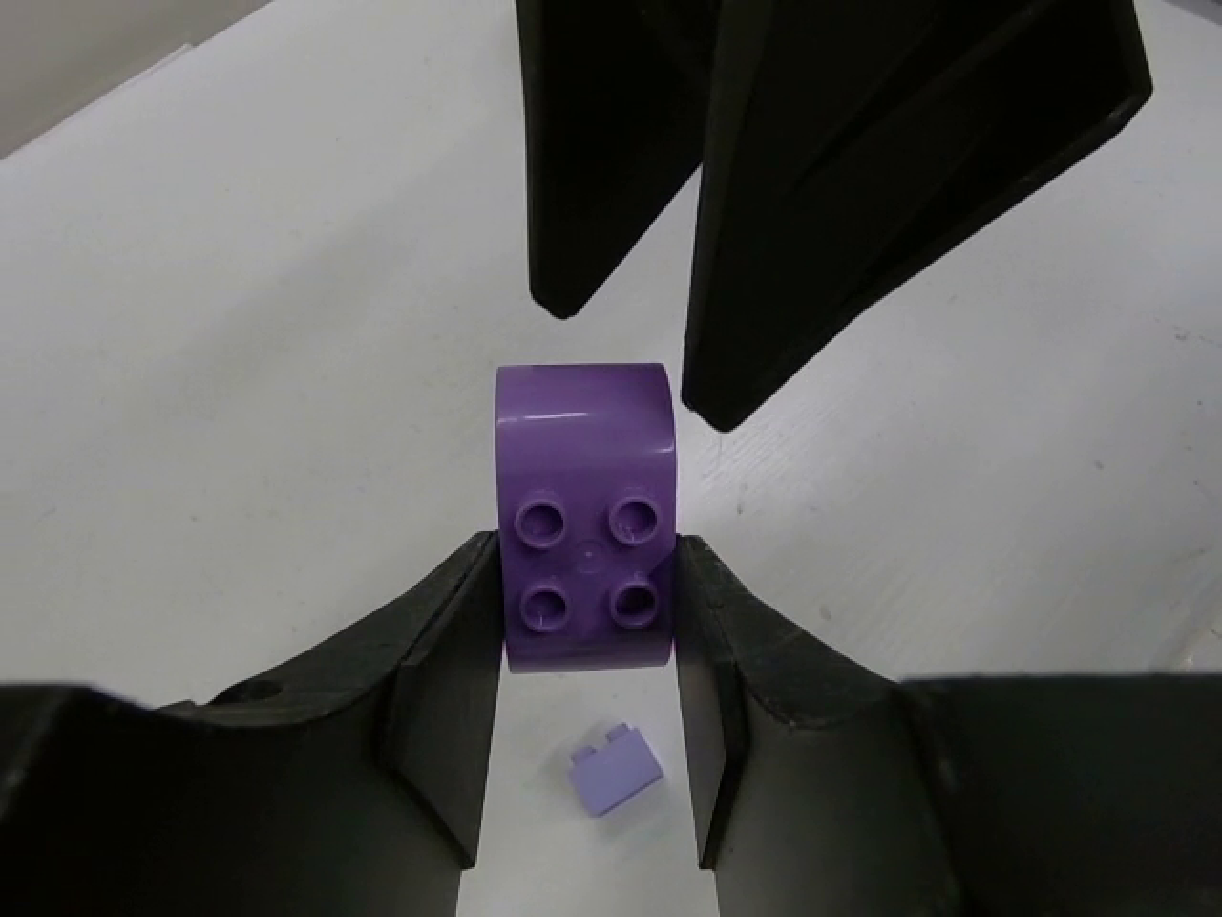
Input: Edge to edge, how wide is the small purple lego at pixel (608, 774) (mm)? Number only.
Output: 20
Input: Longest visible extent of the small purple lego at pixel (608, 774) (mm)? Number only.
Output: 31
